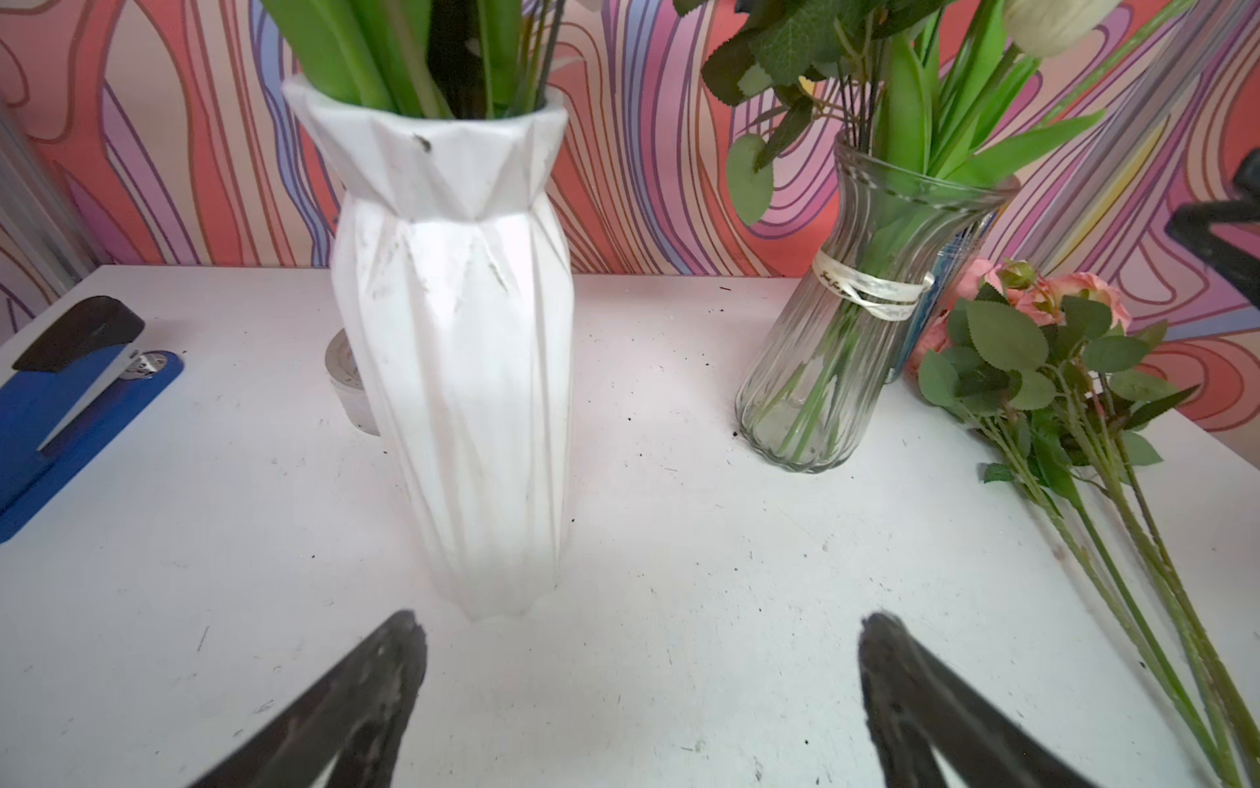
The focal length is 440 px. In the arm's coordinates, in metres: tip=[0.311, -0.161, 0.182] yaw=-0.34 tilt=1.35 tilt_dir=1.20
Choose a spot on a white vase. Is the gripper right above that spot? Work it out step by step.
White vase: pixel (453, 280)
Where the gripper would land: below the image
Offset right in the image ≈ -0.055 m
Offset up in the image ≈ 0.069 m
Image right, in the arm's axes = (cos(yaw), sin(yaw)) = (cos(-0.34), sin(-0.34)) = (0.943, -0.333)
Image up, in the arm's axes = (-sin(yaw), cos(yaw)) = (0.333, 0.943)
Move = offset right * image right + offset up * image up = -0.055 * (0.943, -0.333) + 0.069 * (0.333, 0.943) = (-0.029, 0.083) m
Goal = tip + move = (0.311, -0.161) + (-0.029, 0.083) = (0.282, -0.078) m
Distance to move = sqrt((-0.029)^2 + 0.083^2) = 0.088 m
Lined up (within 0.02 m)? 0.088 >= 0.02, so no
